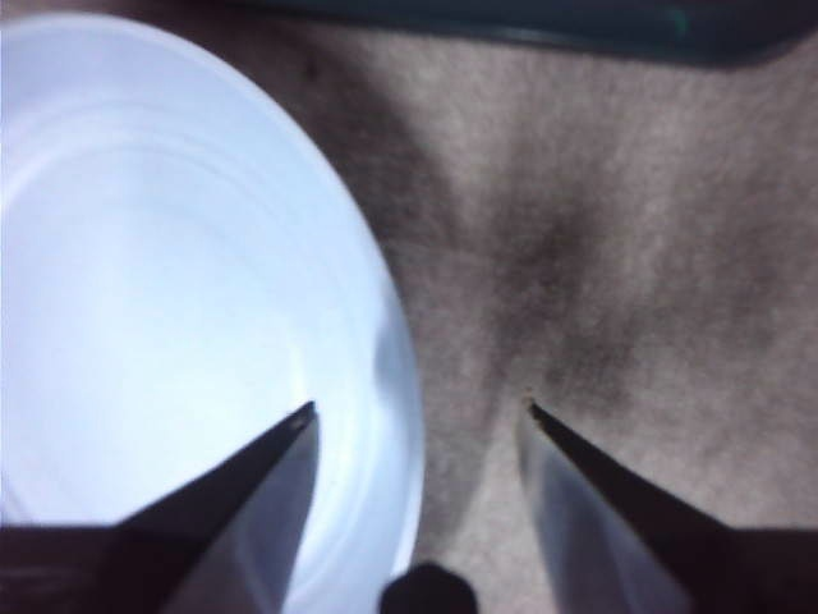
- remaining TCP advance to the plate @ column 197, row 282: 2 in
